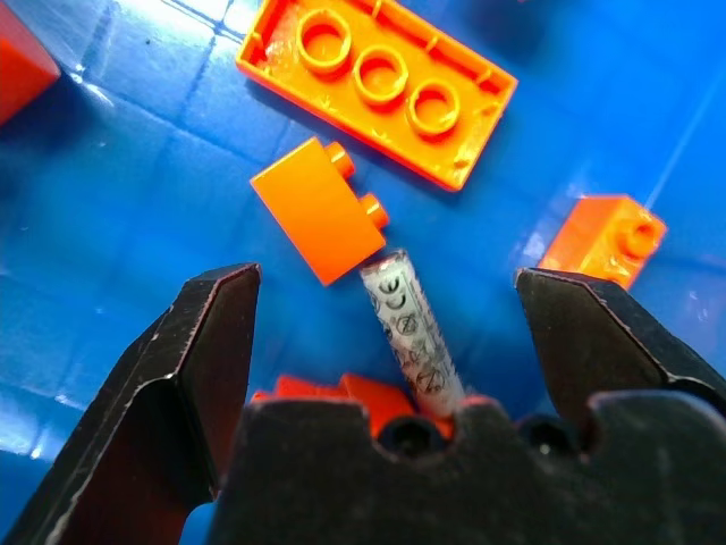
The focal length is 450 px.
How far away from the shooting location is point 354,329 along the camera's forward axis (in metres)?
0.129

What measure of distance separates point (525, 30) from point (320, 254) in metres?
0.084

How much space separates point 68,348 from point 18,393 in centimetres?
1.8

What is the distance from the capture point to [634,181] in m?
0.134

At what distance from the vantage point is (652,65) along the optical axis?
0.130 metres

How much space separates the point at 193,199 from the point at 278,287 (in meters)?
0.033

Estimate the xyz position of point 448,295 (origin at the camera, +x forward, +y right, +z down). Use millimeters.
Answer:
(131, 27, 7)

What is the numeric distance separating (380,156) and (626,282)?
0.237 feet

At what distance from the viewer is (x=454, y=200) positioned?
127 mm

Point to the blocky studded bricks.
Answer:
(319,207)

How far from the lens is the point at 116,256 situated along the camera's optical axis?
118mm

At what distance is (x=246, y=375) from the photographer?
0.308 feet

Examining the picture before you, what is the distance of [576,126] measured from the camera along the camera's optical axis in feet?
0.424

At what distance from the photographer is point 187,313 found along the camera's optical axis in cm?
7.2

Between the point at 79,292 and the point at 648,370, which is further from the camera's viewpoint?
the point at 79,292

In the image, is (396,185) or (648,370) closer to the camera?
(648,370)

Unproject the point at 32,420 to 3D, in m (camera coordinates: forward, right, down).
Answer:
(0.121, -0.089, 0.041)
